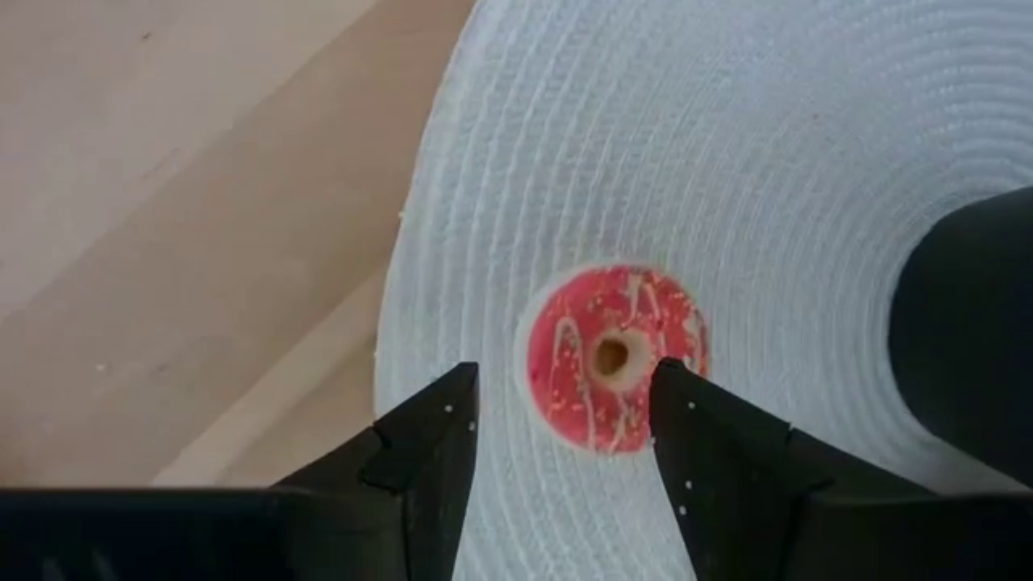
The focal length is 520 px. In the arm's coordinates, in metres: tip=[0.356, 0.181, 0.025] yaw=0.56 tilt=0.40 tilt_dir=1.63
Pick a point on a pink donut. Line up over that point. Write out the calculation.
Pink donut: at (614, 355)
Where the gripper would land: (555, 379)
Offset right in the image ≈ 0.014 m
Offset up in the image ≈ 0.005 m
Image right, in the arm's axes = (cos(yaw), sin(yaw)) = (cos(0.56), sin(0.56)) = (0.847, 0.531)
Image up, in the arm's axes = (-sin(yaw), cos(yaw)) = (-0.531, 0.847)
Move = offset right * image right + offset up * image up = 0.014 * (0.847, 0.531) + 0.005 * (-0.531, 0.847) = (0.009, 0.012) m
Target = tip + move = (0.356, 0.181) + (0.009, 0.012) = (0.365, 0.193) m
Distance to move = sqrt(0.009^2 + 0.012^2) = 0.015 m
Lined up before the move (within 0.02 m)? 0.015 < 0.02, so yes
